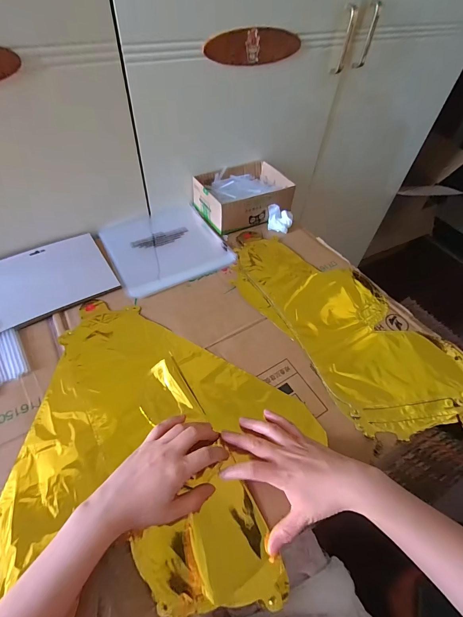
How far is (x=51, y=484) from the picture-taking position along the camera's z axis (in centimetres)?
33.1

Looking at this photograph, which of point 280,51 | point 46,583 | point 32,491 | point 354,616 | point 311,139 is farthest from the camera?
point 311,139

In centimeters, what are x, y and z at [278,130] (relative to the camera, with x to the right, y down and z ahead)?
(10.6, -40.4, 68.1)

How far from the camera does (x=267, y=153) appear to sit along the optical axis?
0.70m

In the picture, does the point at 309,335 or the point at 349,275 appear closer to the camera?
the point at 309,335

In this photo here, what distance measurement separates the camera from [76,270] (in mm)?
566

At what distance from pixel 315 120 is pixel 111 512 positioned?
82.4cm

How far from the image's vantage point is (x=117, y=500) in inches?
11.23

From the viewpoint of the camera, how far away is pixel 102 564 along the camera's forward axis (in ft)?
0.96

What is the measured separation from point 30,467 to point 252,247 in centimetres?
48.0

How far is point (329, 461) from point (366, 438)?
9.4cm

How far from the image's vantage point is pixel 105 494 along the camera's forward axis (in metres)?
0.29

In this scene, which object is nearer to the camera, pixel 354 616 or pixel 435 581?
pixel 435 581

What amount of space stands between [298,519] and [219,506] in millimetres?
85

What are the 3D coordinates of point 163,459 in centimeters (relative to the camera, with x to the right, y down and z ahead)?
(-7.2, 15.8, 31.4)

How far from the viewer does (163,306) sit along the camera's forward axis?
49.7cm

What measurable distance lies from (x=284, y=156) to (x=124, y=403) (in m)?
0.66

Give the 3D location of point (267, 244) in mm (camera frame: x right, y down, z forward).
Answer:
(72, -129, 605)

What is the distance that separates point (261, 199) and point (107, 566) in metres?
0.60

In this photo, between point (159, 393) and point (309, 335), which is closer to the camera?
point (159, 393)

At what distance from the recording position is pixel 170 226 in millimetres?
643

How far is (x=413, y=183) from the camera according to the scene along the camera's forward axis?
164.1cm

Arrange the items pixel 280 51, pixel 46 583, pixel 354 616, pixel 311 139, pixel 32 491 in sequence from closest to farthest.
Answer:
pixel 46 583 < pixel 32 491 < pixel 354 616 < pixel 280 51 < pixel 311 139
